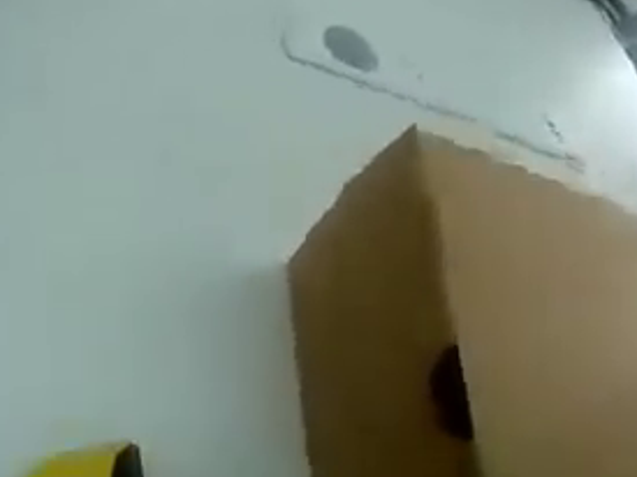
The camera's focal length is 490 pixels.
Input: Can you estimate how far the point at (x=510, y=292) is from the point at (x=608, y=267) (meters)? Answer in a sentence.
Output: Going straight from the point at (x=608, y=267) to the point at (x=510, y=292) covers 0.059m.
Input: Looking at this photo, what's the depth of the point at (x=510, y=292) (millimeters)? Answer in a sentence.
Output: Looking through the camera, the point at (x=510, y=292) is about 118mm away.
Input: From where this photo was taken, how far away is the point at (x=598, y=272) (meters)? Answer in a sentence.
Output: The depth of the point at (x=598, y=272) is 0.144m.
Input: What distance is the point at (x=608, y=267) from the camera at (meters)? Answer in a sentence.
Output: The range from the camera to the point at (x=608, y=267) is 0.148m.
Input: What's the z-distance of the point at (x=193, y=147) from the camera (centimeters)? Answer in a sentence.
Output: In camera coordinates, the point at (x=193, y=147) has a depth of 21.0cm.
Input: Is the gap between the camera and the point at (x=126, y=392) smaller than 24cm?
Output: yes
